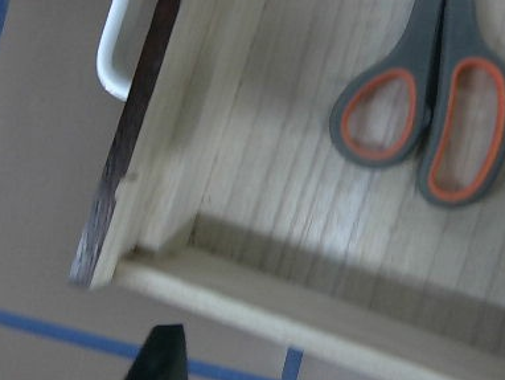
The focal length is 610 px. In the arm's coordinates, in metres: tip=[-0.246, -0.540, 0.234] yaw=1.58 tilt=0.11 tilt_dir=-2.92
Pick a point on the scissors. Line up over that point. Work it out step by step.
Scissors: at (442, 47)
Going straight down, the gripper lands at: (353, 234)
Error right in the image ~ 0.044 m
Error up in the image ~ 0.092 m
Image right, in the arm's axes = (cos(yaw), sin(yaw)) = (cos(1.58), sin(1.58)) = (-0.009, 1.000)
Image up, in the arm's axes = (-sin(yaw), cos(yaw)) = (-1.000, -0.009)
Move = error right * image right + error up * image up = 0.044 * (-0.009, 1.000) + 0.092 * (-1.000, -0.009) = (-0.092, 0.043) m
New position = tip + move = (-0.246, -0.540) + (-0.092, 0.043) = (-0.338, -0.497) m
Length of the move = sqrt((-0.092)**2 + 0.043**2) = 0.102 m
Lined up to begin with (within 0.02 m)? 0.102 >= 0.02, so no
